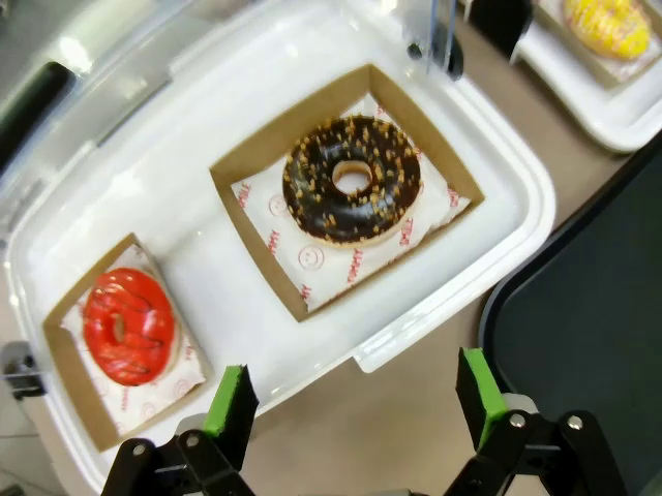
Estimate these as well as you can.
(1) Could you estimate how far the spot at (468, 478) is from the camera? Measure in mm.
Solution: 68 millimetres
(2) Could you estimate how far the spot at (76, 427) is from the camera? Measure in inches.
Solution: 10.0 inches
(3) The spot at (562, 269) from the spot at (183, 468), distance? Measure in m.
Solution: 0.262 metres
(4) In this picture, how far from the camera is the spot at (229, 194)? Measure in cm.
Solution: 26.1 centimetres
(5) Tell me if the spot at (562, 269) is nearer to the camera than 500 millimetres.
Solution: yes
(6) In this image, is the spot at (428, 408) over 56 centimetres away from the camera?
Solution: no
